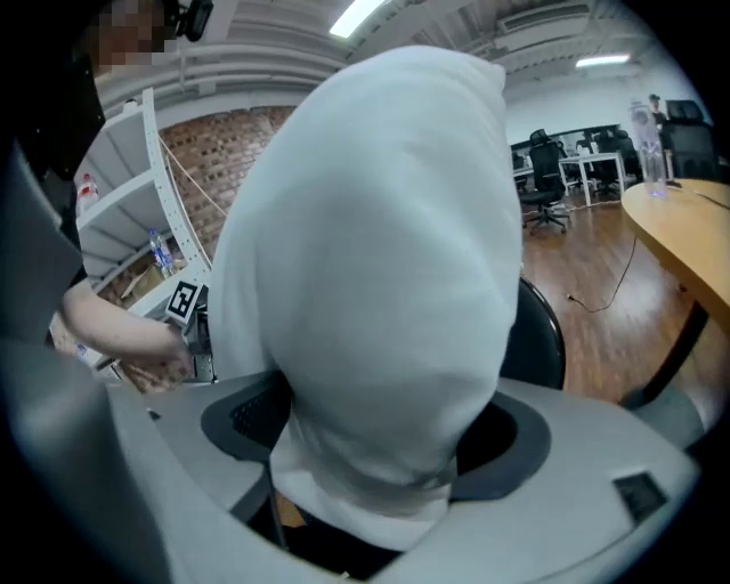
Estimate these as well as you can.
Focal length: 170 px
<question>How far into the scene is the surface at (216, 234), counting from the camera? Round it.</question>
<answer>about 37 inches</answer>
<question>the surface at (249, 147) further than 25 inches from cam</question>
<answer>yep</answer>
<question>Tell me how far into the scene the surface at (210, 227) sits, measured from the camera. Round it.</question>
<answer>about 36 inches</answer>
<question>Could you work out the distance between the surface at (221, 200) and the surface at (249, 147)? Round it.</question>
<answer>about 21 inches</answer>
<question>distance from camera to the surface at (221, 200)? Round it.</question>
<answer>about 38 inches</answer>
